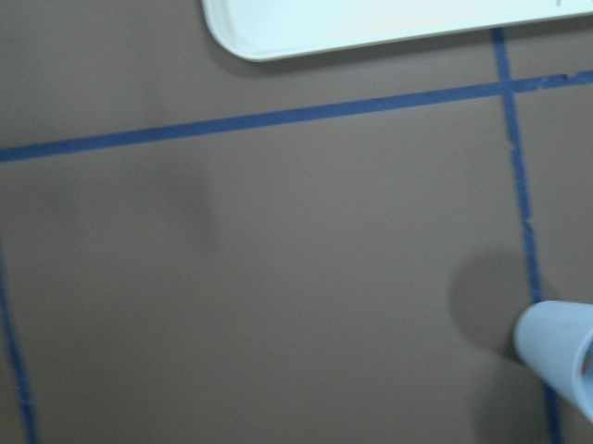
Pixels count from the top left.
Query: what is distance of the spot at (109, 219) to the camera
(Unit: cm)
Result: 31.7 centimeters
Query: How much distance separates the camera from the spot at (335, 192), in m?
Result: 0.324 meters
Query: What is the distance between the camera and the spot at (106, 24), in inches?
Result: 12.3 inches
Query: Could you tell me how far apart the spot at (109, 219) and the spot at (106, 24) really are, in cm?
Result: 14.2 centimeters
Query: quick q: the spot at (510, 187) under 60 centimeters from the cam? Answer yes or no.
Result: yes
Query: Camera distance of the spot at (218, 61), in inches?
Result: 12.5 inches
